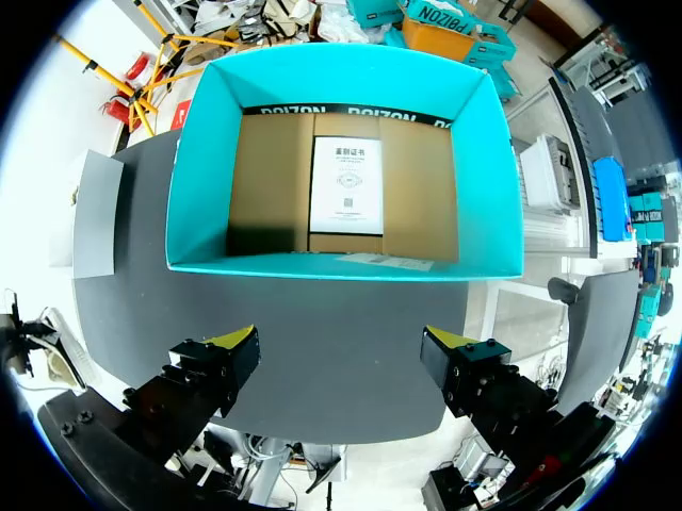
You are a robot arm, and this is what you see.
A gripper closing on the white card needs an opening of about 11.2 cm.
